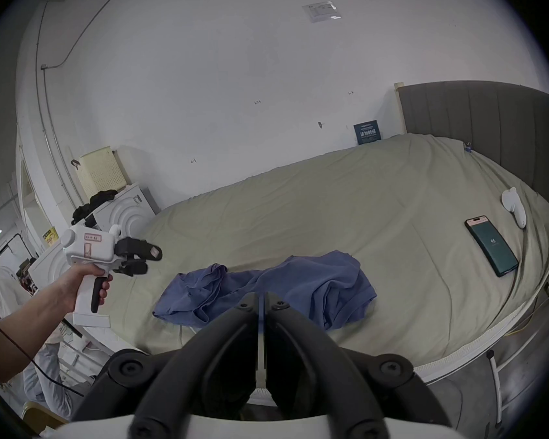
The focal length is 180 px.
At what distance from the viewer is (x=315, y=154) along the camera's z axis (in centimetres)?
119.8

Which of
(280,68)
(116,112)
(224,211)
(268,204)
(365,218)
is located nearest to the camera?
(365,218)

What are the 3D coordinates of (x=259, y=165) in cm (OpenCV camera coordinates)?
(-10.3, -39.1, 127.9)

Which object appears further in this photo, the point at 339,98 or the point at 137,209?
the point at 137,209

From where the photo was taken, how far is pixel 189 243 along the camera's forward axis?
0.65 meters

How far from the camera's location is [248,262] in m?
0.45

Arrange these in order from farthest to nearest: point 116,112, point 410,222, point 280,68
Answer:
point 116,112 → point 280,68 → point 410,222

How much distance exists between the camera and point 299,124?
1.10 meters

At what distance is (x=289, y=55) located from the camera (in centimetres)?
86.3

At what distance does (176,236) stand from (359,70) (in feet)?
4.78

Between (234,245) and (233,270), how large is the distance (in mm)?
113

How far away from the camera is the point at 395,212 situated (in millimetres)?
397

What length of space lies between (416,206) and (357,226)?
17.4 cm

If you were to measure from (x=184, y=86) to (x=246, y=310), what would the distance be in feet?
4.94

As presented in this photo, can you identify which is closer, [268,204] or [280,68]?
[268,204]

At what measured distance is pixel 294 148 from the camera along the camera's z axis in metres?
1.19

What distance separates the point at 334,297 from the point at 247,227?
406mm

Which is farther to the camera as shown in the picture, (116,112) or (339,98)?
(116,112)

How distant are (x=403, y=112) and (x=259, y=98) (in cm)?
95.5

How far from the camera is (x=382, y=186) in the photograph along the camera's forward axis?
515 millimetres

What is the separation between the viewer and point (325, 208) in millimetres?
530

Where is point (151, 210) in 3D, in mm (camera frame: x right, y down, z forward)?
(-1130, -84, 1443)

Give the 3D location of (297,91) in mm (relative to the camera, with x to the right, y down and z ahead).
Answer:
(164, -820, 991)
